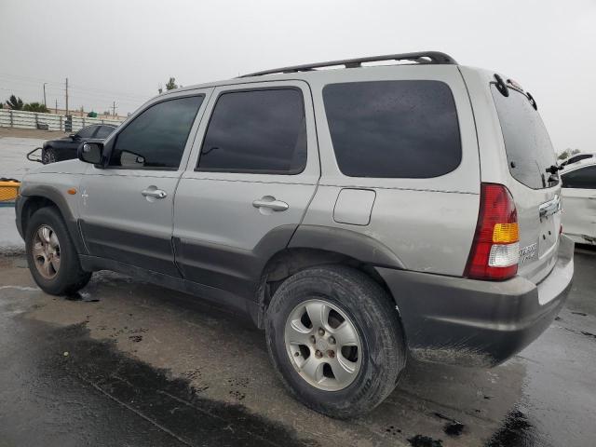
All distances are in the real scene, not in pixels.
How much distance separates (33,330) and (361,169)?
2770 millimetres

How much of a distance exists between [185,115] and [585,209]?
6.45m

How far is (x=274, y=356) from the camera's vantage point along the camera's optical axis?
2.58 m

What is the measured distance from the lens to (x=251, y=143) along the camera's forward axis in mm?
2754

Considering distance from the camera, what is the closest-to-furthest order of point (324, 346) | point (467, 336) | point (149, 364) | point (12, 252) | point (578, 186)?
point (467, 336) → point (324, 346) → point (149, 364) → point (12, 252) → point (578, 186)

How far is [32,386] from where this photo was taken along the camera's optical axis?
2555mm

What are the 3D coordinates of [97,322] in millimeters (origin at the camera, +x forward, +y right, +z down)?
(3486, -1614, 798)

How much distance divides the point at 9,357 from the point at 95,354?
0.53m

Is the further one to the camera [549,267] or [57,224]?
[57,224]

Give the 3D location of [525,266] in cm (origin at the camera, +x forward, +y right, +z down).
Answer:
(217, 114, 22)

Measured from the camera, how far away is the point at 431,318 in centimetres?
206

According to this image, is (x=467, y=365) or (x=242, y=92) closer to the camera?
(x=467, y=365)

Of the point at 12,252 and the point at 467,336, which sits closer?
the point at 467,336

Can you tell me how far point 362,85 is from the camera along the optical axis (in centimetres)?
237

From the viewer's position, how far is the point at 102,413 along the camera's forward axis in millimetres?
2334

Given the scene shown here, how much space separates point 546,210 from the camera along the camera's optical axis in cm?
240

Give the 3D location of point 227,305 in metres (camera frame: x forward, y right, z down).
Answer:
(2.91, -0.47, 0.55)

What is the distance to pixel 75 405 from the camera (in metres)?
2.40

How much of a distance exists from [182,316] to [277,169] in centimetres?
179

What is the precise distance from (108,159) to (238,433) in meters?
2.41

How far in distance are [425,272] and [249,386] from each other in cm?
135

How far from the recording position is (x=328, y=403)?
2.34 m

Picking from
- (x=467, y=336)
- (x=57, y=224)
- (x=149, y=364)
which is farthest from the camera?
(x=57, y=224)
